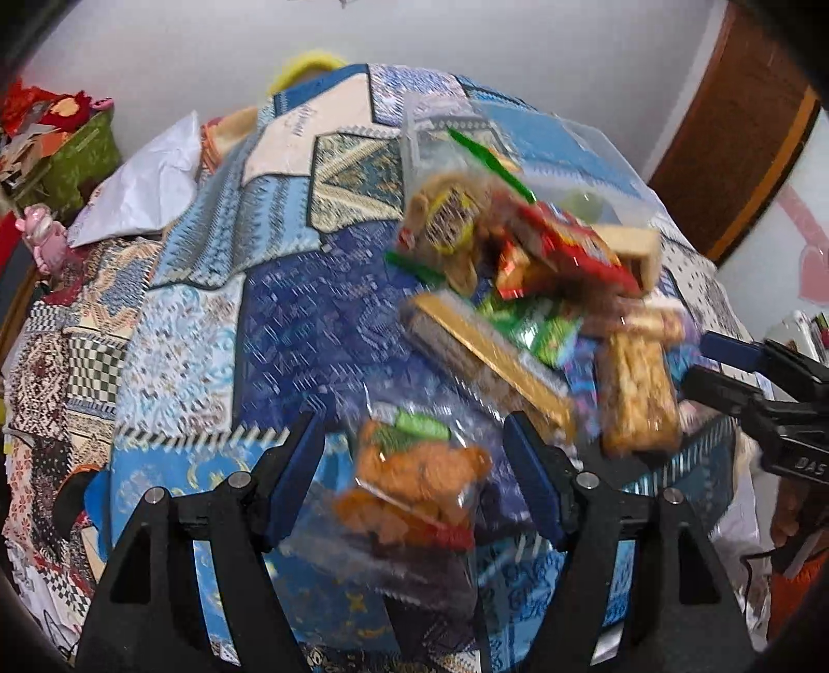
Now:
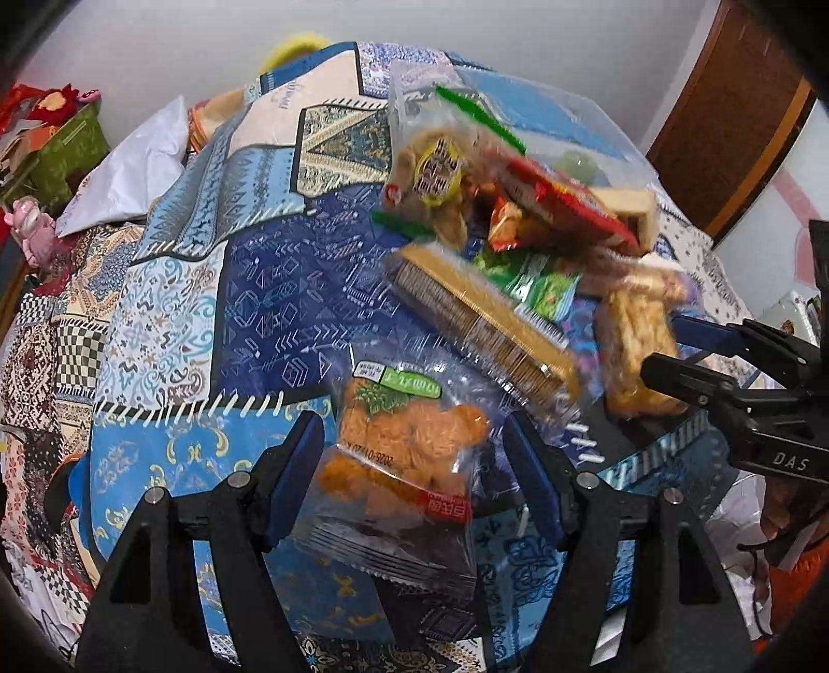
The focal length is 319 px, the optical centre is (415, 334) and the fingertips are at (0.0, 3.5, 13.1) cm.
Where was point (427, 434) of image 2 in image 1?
[436, 471]
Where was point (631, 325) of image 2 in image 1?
[628, 368]
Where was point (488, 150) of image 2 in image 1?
[498, 196]
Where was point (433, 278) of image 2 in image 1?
[444, 328]
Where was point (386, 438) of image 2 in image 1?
[399, 474]
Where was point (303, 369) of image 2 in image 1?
[321, 407]
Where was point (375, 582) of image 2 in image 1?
[384, 600]
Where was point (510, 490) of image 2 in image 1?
[509, 521]
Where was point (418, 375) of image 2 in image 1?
[429, 419]
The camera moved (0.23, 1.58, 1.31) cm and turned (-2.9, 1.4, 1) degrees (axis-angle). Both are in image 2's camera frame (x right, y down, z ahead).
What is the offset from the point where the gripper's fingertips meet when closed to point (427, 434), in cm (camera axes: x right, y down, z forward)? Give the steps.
Match in image 1: (436, 471)
Lens distortion: too large to triangulate
Estimated depth ≈ 12.8 cm
Right of the camera ≈ 0.5 cm
Down from the camera ≈ 4.2 cm
From the fingertips = (right, down, depth) − fingertips = (0.5, 4.2, 12.8) − (0.0, 3.5, 13.1) = (0.5, 0.7, -0.3) cm
Between the fingers? yes
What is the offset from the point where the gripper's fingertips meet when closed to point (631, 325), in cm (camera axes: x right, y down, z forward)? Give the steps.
Match in image 1: (628, 368)
Lens distortion: too large to triangulate
Estimated depth ≈ 15.6 cm
Right of the camera ≈ 12.6 cm
Down from the camera ≈ -0.5 cm
From the fingertips = (right, down, depth) − fingertips = (12.6, -0.5, 15.6) − (0.0, 3.5, 13.1) = (12.6, -4.0, 2.5) cm
Between the fingers? no
